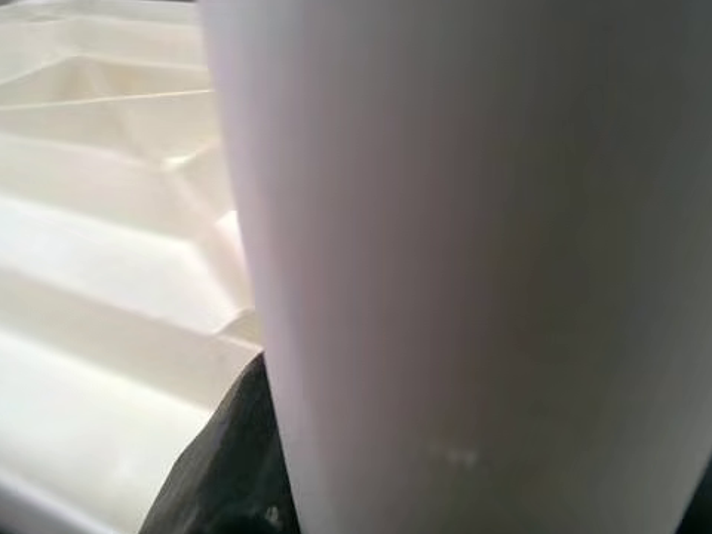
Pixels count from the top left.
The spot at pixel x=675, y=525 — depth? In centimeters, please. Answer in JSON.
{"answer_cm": 5.6}
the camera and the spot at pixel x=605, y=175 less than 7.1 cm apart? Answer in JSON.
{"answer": true}
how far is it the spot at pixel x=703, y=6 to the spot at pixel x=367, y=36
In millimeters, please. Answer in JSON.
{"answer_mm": 22}
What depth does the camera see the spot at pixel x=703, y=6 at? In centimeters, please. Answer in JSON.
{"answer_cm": 3.6}
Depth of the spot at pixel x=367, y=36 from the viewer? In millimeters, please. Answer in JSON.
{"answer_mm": 41}
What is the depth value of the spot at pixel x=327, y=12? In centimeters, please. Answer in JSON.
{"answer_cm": 4.2}
